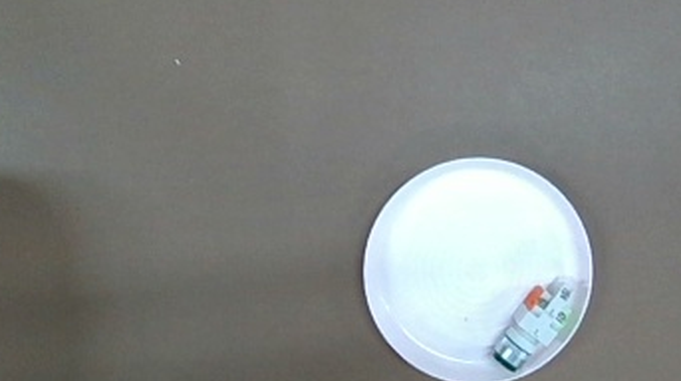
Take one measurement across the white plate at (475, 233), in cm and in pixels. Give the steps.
Physical span ≈ 18.4 cm
Edges: (364, 271), (590, 271)
Span in the image = 590 - 364 = 226 px
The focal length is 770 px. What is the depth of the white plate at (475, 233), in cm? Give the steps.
Depth = focal length * physical span / span in the image = 770 * 18.4 / 226 = 62.7 cm
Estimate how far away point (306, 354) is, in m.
0.64
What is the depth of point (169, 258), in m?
0.63
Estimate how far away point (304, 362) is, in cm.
63.7
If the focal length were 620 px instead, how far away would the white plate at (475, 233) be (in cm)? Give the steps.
Depth = focal length * physical span / span in the image = 620 * 18.4 / 226 = 50.5 cm
